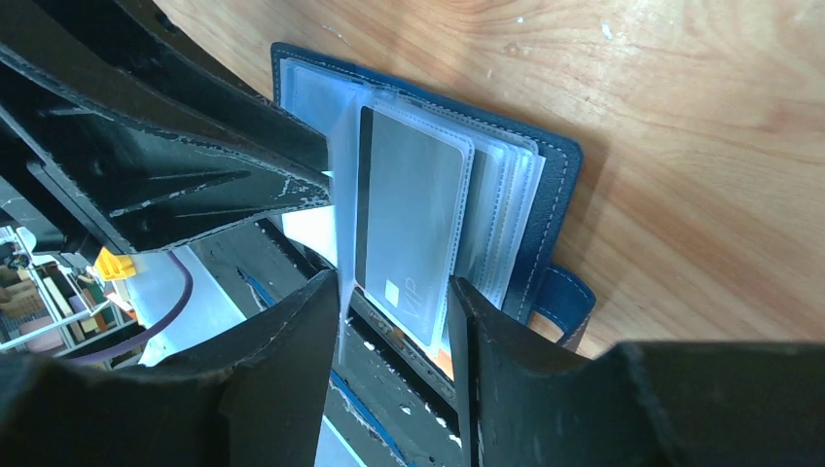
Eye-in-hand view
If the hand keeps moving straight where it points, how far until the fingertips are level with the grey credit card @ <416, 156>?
That'd be 3.7 cm.
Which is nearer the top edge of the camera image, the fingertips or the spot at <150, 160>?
The spot at <150, 160> is closer to the top edge than the fingertips.
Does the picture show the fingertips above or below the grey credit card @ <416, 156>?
The fingertips appear below the grey credit card @ <416, 156> in the picture.
